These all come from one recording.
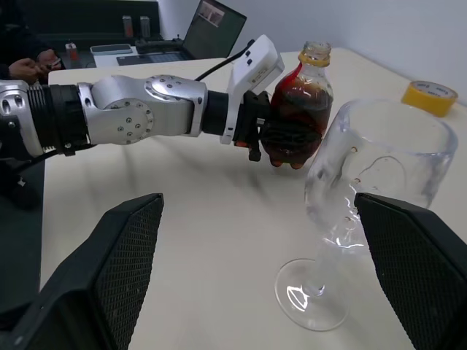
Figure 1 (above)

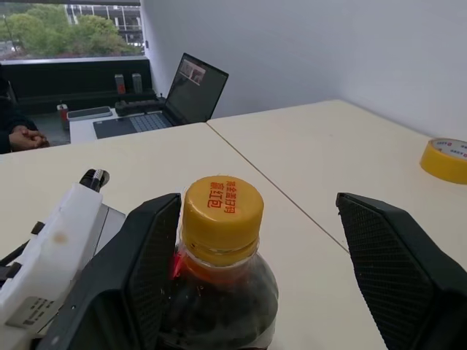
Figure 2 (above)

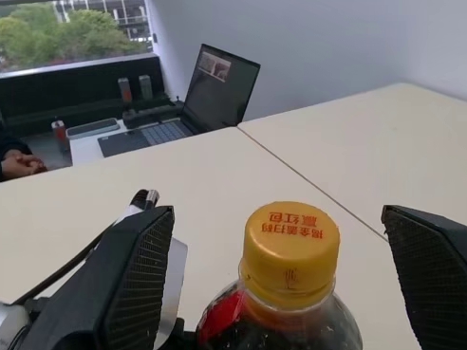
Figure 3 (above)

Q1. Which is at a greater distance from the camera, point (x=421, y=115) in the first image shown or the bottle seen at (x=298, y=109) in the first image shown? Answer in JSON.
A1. {"estimate": "bottle seen at (x=298, y=109) in the first image shown"}

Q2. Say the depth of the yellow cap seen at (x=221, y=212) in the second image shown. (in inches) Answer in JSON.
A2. {"estimate_in": 3.5}

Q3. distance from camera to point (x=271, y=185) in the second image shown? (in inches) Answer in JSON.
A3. {"estimate_in": 17.1}

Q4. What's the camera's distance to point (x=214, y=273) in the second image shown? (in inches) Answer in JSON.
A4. {"estimate_in": 3.9}

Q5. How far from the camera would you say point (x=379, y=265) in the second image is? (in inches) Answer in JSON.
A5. {"estimate_in": 3.0}

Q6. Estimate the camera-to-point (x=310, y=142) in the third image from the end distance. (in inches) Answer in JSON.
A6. {"estimate_in": 13.5}

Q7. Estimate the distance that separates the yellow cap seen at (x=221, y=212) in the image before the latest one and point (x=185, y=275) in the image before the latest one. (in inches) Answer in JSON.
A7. {"estimate_in": 1.3}

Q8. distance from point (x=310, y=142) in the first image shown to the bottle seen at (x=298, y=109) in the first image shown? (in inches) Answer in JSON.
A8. {"estimate_in": 1.8}

